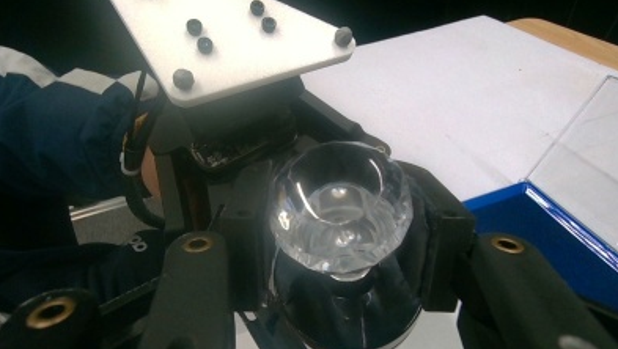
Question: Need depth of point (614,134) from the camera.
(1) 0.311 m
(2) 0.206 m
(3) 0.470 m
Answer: 1

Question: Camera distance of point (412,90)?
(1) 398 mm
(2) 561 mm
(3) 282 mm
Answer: 1

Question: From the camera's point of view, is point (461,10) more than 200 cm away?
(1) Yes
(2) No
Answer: 2

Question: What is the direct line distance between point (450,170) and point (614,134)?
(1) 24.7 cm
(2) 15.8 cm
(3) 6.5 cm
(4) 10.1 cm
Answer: 2

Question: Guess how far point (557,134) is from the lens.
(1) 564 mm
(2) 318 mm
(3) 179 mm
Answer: 2

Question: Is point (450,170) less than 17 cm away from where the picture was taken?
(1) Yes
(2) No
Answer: 2

